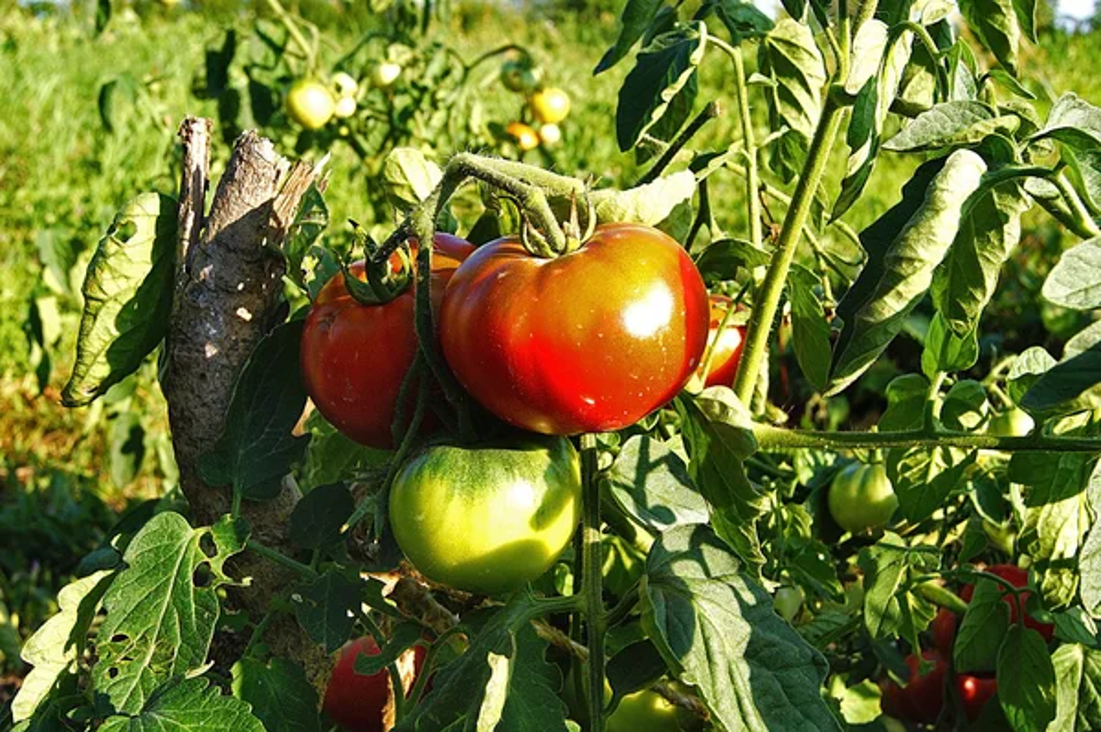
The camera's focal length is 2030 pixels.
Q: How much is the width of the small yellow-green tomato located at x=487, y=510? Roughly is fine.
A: 6 centimetres.
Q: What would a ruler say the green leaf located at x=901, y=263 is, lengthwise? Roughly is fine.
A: 8 centimetres.
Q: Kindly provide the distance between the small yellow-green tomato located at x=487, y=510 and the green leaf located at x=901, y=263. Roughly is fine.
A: 16 centimetres.
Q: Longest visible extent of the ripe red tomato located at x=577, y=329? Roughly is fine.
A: 9 centimetres.
